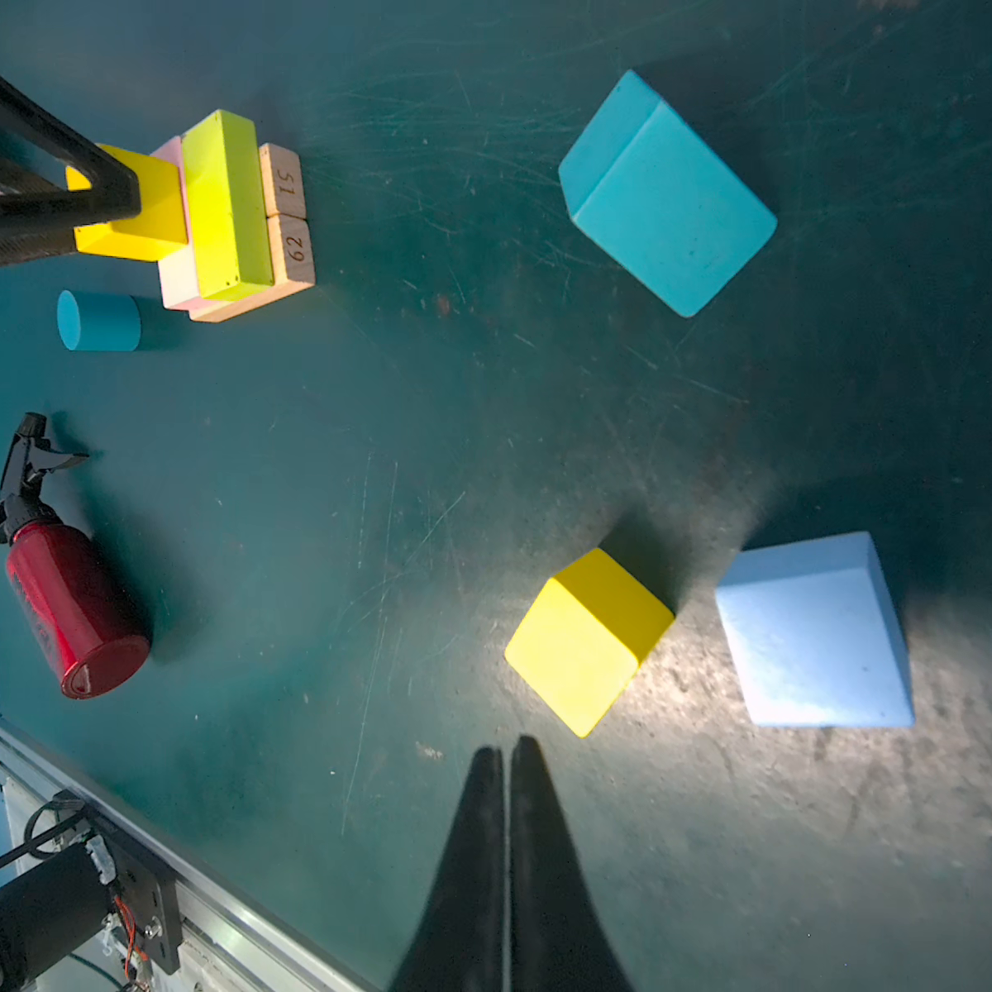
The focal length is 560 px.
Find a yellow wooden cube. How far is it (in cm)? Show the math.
Location: (219, 142)
Edges: (188, 210), (264, 201)
Size in the image = √((264 - 188)² + (210 - 201)²) = 77 px
True size ≈ 3.1 cm
Depth = focal length × true size / size in the image = 560 × 3.1 / 77 = 22.5 cm
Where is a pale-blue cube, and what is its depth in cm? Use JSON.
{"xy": [809, 617], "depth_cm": 11.3}
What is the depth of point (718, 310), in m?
0.14
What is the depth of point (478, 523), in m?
0.20
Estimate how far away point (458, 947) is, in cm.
5.9
